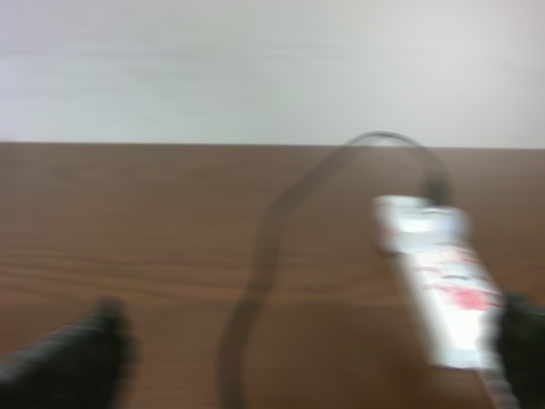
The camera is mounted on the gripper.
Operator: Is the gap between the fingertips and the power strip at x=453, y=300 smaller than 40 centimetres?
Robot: yes
